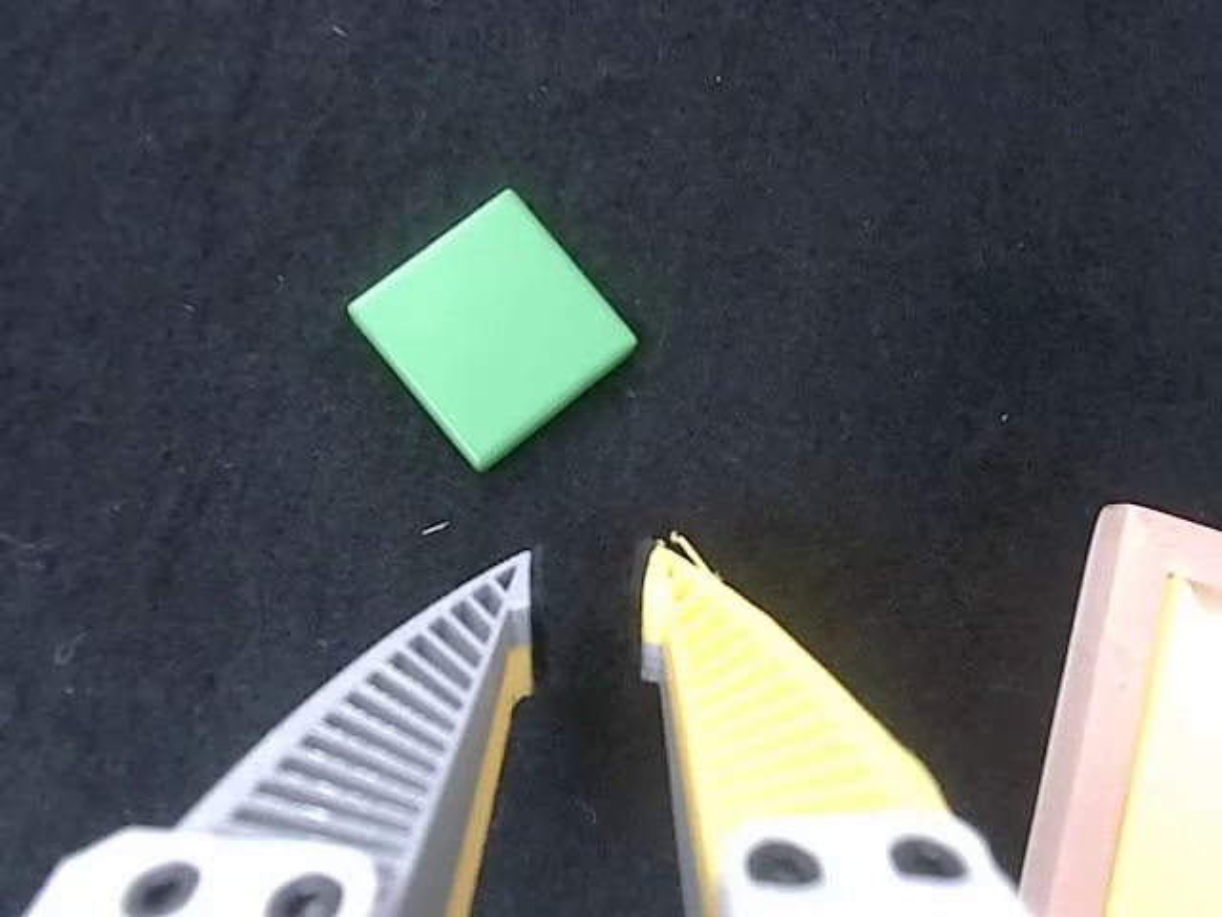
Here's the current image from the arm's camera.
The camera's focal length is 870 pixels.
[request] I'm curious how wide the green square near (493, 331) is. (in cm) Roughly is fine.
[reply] Width-wise, the green square near (493, 331) comes in at 3 centimeters.
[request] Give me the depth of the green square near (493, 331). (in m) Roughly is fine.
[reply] The z-distance from the camera to the green square near (493, 331) is 0.14 meters.
